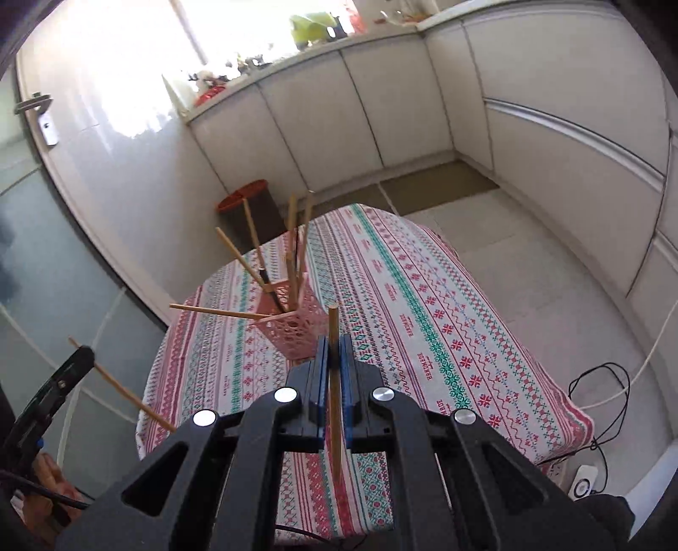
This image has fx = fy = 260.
<question>Please compute the straight-line distance between the spot at pixel (482, 226) and the pink holder seen at (293, 326). Tell me briefly.</question>
<answer>It comes to 79.7 cm.</answer>
<question>Please compute the straight-line distance between the spot at pixel (353, 423) and the spot at pixel (375, 107). Tell me briefly.</question>
<answer>It comes to 129.7 cm.</answer>
<question>Please compute the straight-line distance between the spot at pixel (417, 243) and the spot at pixel (330, 107). Tell me briefly.</question>
<answer>It comes to 92.9 cm.</answer>
<question>Please compute the straight-line distance between the spot at pixel (129, 322) and the spot at pixel (295, 101). Tell me briefly.</question>
<answer>It comes to 109.9 cm.</answer>
<question>Does the pink holder seen at (293, 326) sit beyond the 60 cm mark from the camera?</question>
<answer>Nope.</answer>
<question>distance camera the spot at pixel (330, 107)
Tell me briefly.</question>
<answer>I'd say 101.9 cm.</answer>
